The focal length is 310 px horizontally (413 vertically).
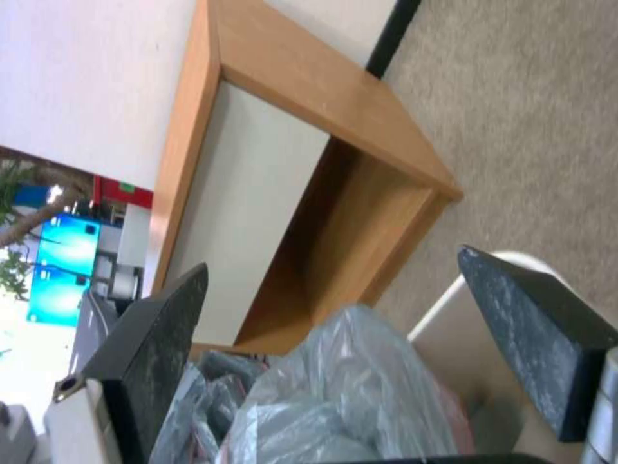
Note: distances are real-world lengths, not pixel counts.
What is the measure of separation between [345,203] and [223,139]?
1.291ft

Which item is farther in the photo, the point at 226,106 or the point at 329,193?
the point at 329,193

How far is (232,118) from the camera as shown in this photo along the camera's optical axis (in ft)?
1.184

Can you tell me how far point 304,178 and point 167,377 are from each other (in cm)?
35.8

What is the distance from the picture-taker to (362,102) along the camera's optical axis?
0.542 metres

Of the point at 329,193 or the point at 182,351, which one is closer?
the point at 182,351

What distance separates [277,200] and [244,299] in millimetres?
167

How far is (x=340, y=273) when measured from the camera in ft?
2.289

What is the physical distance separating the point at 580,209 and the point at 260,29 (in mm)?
483

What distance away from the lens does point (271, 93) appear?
36.0 centimetres

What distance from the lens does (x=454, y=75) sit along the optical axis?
2.004ft

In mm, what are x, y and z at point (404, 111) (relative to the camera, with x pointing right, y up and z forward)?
(203, 198, 677)

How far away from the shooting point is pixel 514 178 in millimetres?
489

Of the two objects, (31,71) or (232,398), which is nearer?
(31,71)

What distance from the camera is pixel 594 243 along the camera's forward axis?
39.4 centimetres

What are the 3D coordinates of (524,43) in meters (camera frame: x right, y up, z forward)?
(0.348, 0.233, 0.508)

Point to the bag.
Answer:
[341, 392]

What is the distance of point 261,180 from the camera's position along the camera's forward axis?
0.421m
